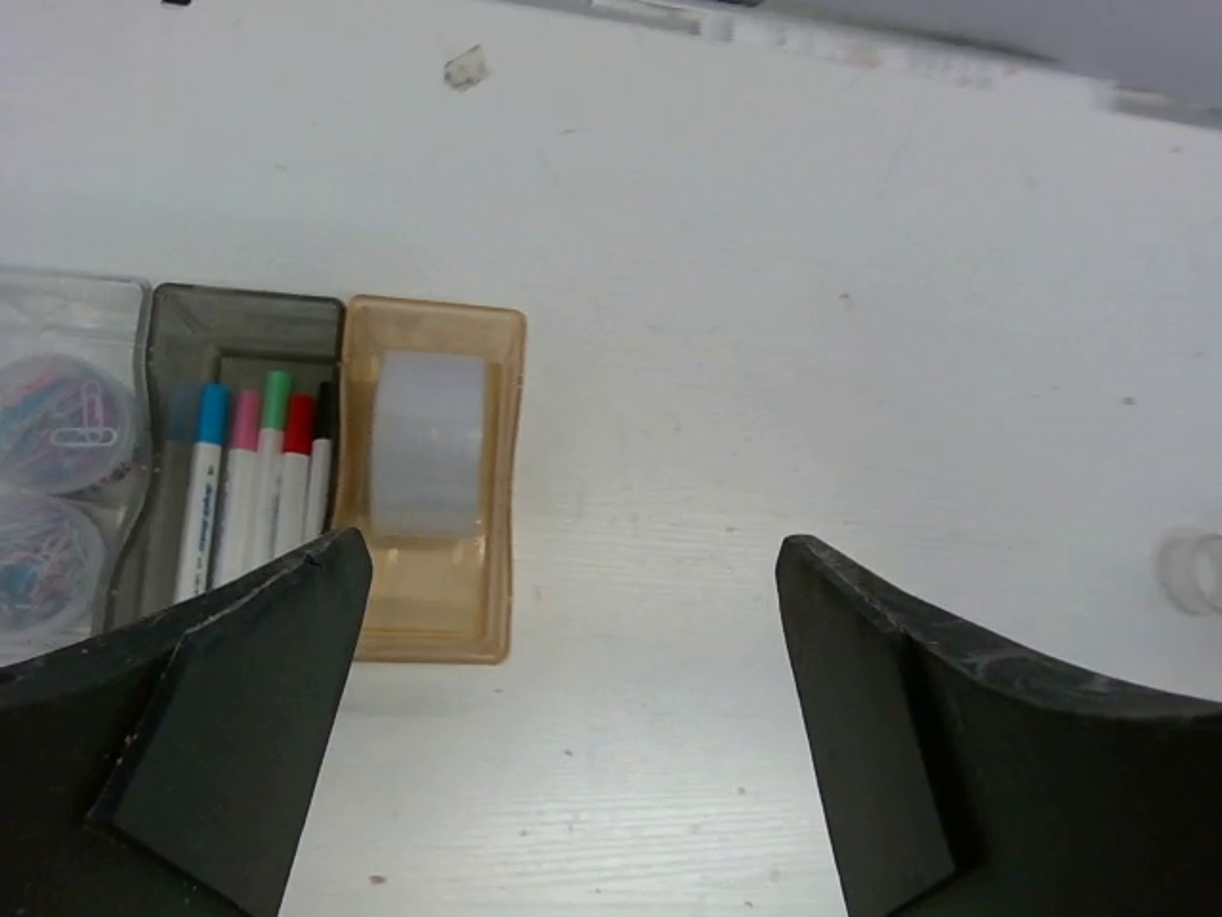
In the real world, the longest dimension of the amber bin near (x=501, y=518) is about 17.4 cm.
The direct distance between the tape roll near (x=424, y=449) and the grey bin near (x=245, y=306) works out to 11.1 cm.
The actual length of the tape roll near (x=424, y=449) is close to 7.8 cm.
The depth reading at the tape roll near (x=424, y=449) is 30.6 cm.
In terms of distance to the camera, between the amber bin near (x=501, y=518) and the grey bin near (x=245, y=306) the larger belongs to the amber bin.
